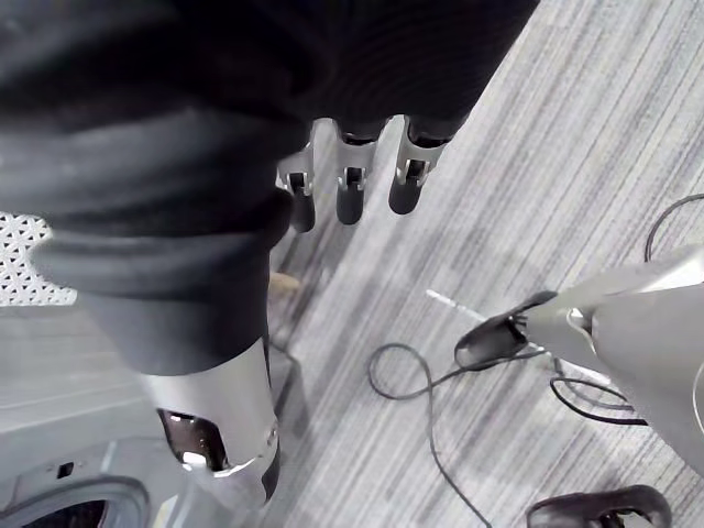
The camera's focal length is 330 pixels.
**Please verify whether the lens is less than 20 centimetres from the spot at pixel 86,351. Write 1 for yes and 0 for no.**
0

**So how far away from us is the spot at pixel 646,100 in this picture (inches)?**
Approximately 20.4 inches

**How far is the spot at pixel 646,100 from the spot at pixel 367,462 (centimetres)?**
Approximately 79.0 centimetres

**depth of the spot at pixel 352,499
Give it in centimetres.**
Approximately 66.2 centimetres

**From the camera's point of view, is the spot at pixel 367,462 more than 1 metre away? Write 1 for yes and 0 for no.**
0

